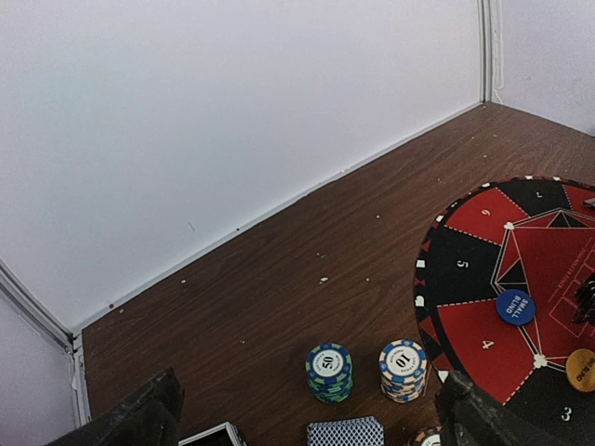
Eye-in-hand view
At what distance from the camera does pixel (355, 399) appear? Use millimetres. No need to be exact. Tell me briefly. -> From where the picture was taken, pixel (355, 399) is about 268 mm away.
Pick the farther one: pixel (429, 215) or pixel (407, 11). Tell me briefly. -> Between pixel (429, 215) and pixel (407, 11), the one lying at greater depth is pixel (407, 11).
Let me know the depth of pixel (334, 353). Use millimetres. No need to be exact. Tell me briefly. -> The estimated depth of pixel (334, 353) from the camera is 261 mm.
Guess how far pixel (327, 67) is from the lens. Use millimetres. No need to be exact. Tell me briefly. -> The z-distance from the camera to pixel (327, 67) is 493 mm.
how far away is pixel (162, 417) from the camera in this shot
Use millimetres. No need to be exact. Tell me briefly. -> Relative to the camera, pixel (162, 417) sits at a depth of 79 mm.
Distance of pixel (355, 399) relative to pixel (429, 215)? Use millimetres. No need to be exact. Tell me briefly. -> The distance separating pixel (429, 215) and pixel (355, 399) is roughly 288 mm.
